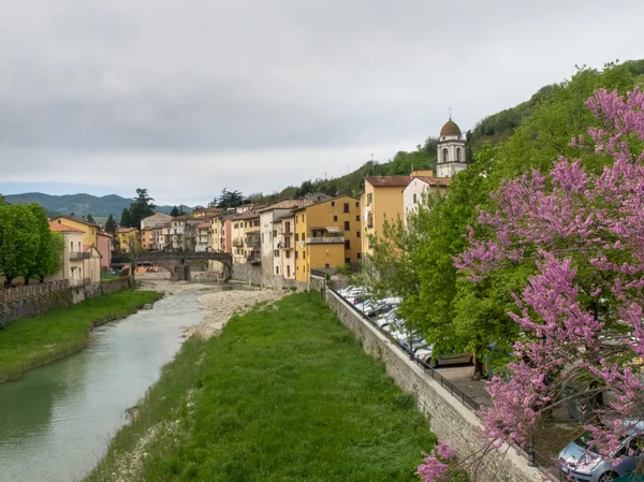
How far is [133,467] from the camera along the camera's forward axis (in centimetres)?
1638

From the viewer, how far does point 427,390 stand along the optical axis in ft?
56.0

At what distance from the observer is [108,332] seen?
43.1m

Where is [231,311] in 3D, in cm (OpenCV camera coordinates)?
(-774, 604, 5050)

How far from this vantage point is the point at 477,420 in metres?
12.9

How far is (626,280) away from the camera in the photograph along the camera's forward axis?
311 inches

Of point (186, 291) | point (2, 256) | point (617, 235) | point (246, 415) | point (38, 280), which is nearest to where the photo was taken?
point (617, 235)

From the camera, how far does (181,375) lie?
2675cm

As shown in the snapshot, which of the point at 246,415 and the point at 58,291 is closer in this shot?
the point at 246,415

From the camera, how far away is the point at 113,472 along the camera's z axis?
642 inches

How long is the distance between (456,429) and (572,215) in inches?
329

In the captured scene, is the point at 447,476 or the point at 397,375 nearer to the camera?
the point at 447,476

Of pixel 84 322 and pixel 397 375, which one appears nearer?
pixel 397 375

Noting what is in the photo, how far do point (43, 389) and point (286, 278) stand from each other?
133ft

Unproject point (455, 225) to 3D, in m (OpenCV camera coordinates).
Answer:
(4.08, -0.46, 18.08)

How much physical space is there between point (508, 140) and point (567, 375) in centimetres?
1214

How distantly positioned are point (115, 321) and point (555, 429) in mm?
42255

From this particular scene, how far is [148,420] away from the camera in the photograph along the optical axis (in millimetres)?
20500

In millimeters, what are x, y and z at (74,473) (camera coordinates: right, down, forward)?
(-7230, 6806, 17297)

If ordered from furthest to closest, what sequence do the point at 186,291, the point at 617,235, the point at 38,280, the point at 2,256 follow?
1. the point at 186,291
2. the point at 38,280
3. the point at 2,256
4. the point at 617,235

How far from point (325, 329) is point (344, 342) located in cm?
436

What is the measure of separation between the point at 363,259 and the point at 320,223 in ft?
68.0

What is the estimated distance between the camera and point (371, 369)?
77.6 feet
